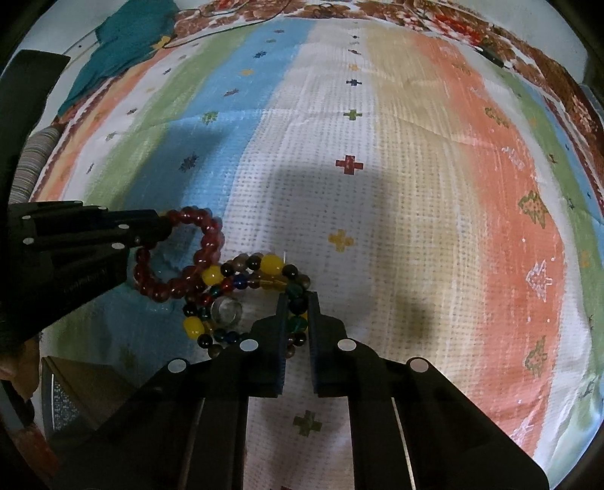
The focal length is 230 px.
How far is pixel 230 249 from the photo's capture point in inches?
5.88

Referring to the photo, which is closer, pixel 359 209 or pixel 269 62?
pixel 359 209

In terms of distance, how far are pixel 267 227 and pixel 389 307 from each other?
0.303 feet

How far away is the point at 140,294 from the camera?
0.470 ft

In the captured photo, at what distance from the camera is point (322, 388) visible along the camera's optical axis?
0.07m

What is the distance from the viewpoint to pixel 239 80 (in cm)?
22.9

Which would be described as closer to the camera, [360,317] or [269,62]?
[360,317]

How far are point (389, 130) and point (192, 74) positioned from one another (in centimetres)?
31.2

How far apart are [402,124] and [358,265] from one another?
137 millimetres

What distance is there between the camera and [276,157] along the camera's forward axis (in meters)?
0.17

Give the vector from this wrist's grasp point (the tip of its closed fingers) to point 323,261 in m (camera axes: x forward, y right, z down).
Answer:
(0.011, 0.012, -0.027)

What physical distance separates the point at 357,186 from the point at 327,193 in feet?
0.07

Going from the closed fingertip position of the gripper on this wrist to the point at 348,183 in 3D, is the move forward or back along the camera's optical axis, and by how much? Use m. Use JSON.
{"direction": "forward", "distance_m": 0.026}

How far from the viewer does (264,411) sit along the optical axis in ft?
0.36

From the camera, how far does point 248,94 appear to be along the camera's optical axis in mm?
212

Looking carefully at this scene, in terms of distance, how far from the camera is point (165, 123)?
215mm

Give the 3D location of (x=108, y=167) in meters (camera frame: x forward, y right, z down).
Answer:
(0.200, -0.237, -0.097)

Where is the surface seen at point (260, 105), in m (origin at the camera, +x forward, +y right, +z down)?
(0.199, -0.041, -0.141)

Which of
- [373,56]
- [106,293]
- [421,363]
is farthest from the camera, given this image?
[373,56]

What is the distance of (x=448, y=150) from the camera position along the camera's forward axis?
0.16 m

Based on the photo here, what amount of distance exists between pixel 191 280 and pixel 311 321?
84 millimetres

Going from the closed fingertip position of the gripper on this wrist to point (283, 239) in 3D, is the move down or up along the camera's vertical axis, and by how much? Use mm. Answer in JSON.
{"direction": "up", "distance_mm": 41}

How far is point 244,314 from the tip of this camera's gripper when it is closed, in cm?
3.6

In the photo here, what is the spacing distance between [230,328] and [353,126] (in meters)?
0.18

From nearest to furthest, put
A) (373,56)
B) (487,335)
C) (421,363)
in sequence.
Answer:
(421,363), (487,335), (373,56)

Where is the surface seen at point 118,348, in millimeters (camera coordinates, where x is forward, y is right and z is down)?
(128, -146, 82)

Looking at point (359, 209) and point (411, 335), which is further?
point (359, 209)
